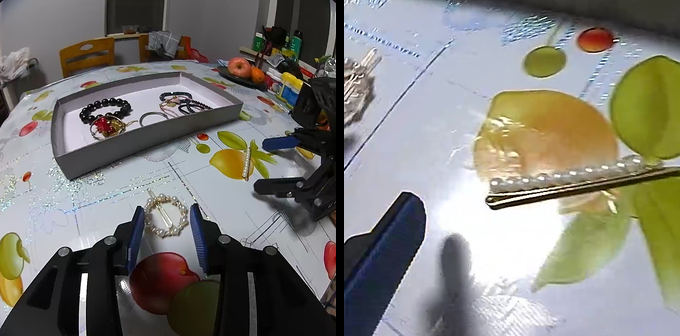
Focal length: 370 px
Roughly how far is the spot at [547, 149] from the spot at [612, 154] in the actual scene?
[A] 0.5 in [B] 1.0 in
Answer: [B] 1.0 in
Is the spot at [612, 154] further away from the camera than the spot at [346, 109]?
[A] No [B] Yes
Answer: [A] No
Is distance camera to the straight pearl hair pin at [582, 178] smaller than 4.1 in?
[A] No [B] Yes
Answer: [A] No
